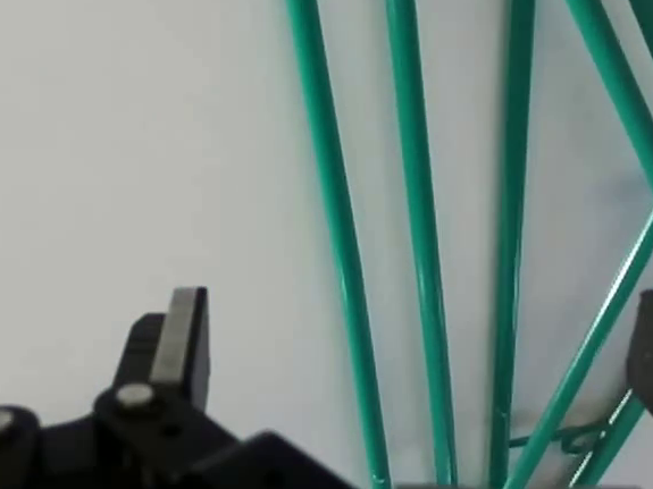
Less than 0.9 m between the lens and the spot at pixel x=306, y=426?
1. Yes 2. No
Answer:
1.
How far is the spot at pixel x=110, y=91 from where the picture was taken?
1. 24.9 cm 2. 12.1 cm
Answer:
1.
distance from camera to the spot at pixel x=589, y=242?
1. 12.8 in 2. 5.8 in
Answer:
1.
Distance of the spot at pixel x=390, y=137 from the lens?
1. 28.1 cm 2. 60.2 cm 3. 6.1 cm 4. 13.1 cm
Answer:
1.
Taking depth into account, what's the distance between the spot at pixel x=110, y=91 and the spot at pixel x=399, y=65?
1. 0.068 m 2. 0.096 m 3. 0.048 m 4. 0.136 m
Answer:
2.
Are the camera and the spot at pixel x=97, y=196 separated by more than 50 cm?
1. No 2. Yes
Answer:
1.
